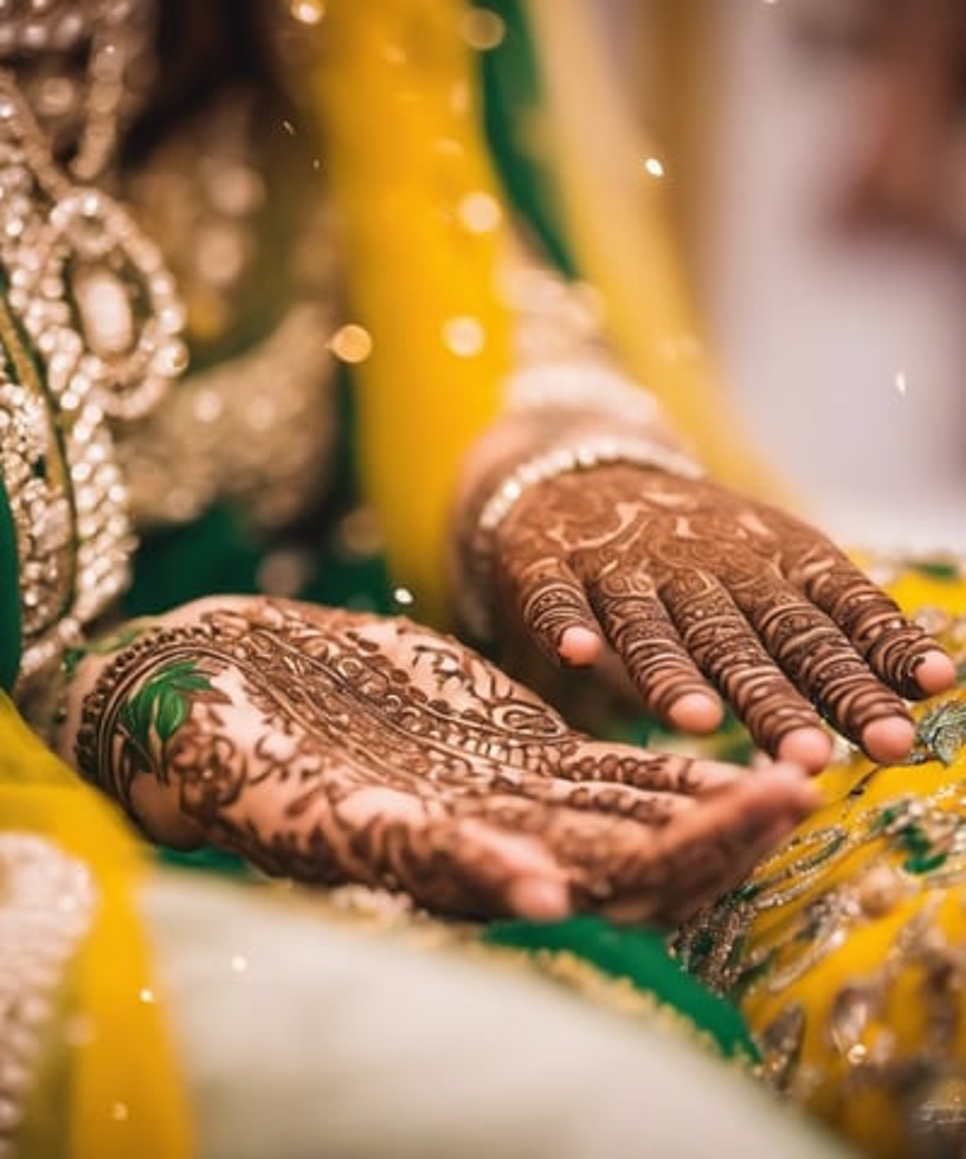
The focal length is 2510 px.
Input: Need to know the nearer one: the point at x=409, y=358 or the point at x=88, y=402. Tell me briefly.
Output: Going with the point at x=88, y=402.
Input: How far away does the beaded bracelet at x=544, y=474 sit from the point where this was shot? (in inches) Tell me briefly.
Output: Close to 23.5 in.
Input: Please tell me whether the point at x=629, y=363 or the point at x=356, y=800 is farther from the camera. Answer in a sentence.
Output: That would be the point at x=629, y=363.
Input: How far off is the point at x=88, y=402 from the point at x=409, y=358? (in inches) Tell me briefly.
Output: Looks like 4.7 in.
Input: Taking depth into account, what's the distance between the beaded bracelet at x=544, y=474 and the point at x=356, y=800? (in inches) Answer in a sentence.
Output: I get 6.2 in.
